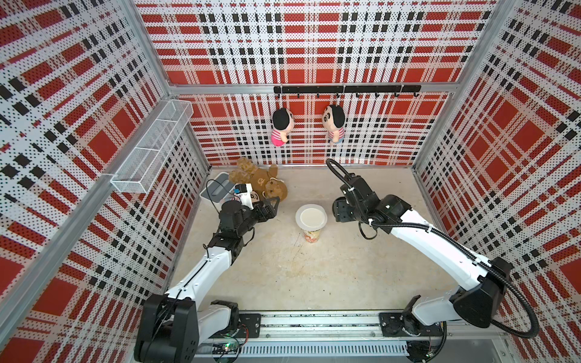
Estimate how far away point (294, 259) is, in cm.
90.6
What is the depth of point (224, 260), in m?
0.571
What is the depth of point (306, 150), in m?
1.231
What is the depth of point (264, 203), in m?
0.738
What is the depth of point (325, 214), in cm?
84.3
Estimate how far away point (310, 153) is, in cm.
125.0
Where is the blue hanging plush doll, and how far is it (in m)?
(333, 116), 0.934 m
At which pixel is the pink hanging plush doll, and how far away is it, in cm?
(283, 121), 94.5 cm
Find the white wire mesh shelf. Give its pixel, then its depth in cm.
(170, 121), 83.6 cm
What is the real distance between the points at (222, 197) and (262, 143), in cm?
35.9
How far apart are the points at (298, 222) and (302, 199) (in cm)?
29.7
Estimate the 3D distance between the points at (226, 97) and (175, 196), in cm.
49.4
